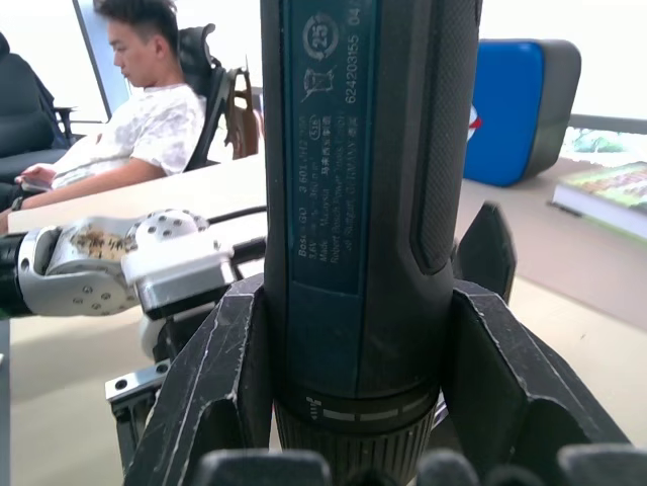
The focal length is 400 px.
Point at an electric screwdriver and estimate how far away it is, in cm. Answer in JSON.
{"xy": [365, 146], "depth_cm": 6.0}
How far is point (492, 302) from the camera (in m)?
0.075
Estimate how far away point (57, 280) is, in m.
0.239
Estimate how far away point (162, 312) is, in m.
0.165
